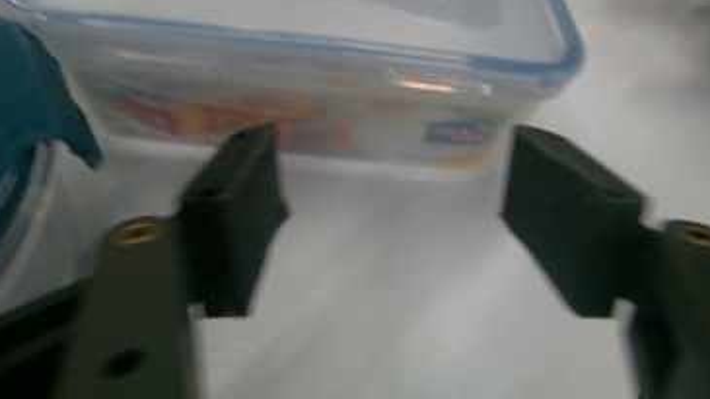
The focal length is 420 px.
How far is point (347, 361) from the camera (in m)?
0.140
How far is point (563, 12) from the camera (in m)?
0.157
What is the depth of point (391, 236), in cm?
17.0
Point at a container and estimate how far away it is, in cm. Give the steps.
Location: (378, 39)
Endpoints: (49, 48), (580, 48)
Size in the image = 580 - 49 = 531 px
Actual size: about 17.4 cm
Depth = focal length * actual size / size in the image = 420 * 17.4 / 531 = 13.8 cm
